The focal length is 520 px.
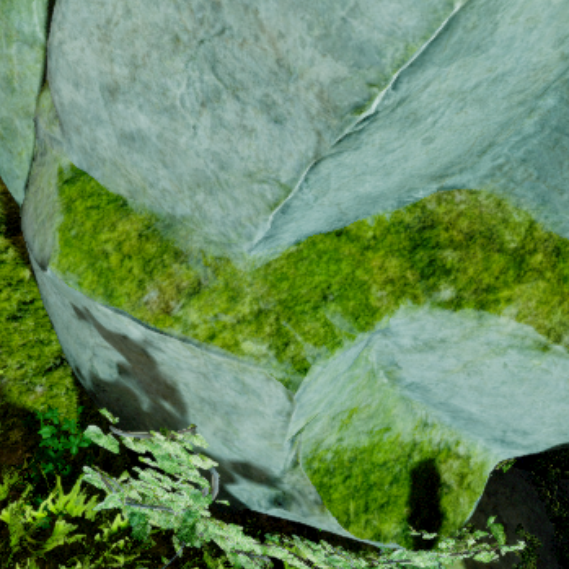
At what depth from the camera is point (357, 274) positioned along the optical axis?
3.20m

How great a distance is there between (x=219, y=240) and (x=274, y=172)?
67cm

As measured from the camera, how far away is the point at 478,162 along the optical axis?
10.3ft

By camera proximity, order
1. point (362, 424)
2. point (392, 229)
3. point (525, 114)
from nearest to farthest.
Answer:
point (525, 114) < point (392, 229) < point (362, 424)

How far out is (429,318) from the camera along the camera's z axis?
128 inches

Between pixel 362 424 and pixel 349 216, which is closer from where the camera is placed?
pixel 349 216

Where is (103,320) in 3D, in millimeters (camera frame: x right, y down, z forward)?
(-1240, 248, 3510)

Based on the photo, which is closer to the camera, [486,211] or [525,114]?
[525,114]

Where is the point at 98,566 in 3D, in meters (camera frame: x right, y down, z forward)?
(-1.43, 2.16, 3.91)

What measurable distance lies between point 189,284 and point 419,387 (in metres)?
1.77

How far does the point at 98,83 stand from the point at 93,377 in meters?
2.36

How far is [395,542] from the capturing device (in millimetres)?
3891

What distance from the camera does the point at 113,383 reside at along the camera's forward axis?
4.14 meters

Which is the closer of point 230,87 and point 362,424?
point 230,87

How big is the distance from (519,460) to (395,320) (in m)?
4.02

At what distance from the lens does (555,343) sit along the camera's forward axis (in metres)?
3.21

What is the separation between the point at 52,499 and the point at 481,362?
3.34m

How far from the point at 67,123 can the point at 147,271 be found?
121 cm

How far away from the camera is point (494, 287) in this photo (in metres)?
3.20

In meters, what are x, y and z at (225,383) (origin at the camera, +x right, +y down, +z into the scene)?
(-0.39, 0.65, 3.36)

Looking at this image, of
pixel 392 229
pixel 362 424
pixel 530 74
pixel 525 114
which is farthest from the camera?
pixel 362 424

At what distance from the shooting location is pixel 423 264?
10.7 ft

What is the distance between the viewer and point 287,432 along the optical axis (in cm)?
339
